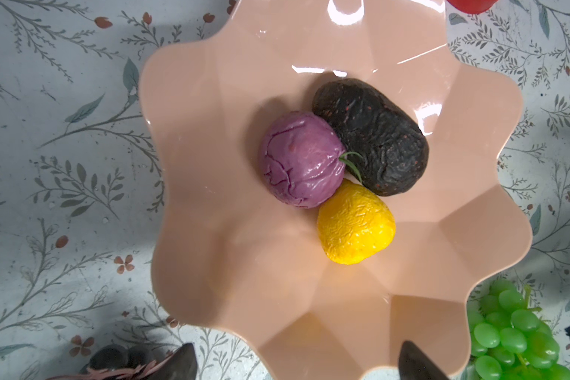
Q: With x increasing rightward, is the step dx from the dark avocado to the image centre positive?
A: No.
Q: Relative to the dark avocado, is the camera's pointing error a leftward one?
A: Yes.
